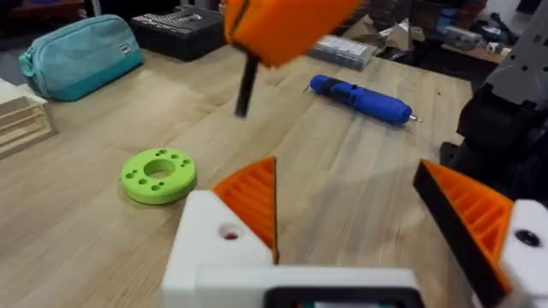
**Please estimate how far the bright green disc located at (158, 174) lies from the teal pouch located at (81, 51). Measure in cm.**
Looks like 29.8 cm.

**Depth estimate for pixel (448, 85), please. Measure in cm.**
The camera is 78.9 cm from pixel (448, 85).

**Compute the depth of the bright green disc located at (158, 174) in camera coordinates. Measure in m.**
Roughly 0.402 m.

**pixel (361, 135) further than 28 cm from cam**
Yes

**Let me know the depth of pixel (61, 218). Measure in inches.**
It's roughly 13.2 in from the lens.

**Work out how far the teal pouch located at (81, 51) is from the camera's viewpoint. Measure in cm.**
Roughly 53.0 cm.

